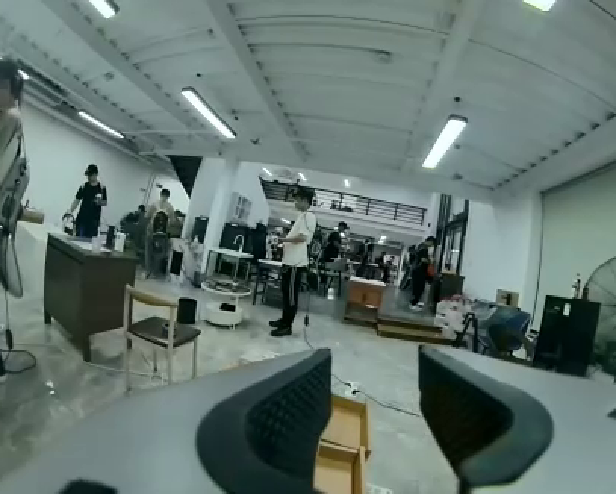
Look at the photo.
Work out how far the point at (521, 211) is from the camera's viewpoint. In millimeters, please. 2526 millimeters
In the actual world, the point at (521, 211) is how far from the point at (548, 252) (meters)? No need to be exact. 0.82 meters
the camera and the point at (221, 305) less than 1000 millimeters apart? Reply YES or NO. NO
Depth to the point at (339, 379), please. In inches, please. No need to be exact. 74 inches
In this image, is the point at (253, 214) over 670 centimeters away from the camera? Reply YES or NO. NO
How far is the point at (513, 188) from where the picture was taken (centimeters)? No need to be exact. 268 centimeters
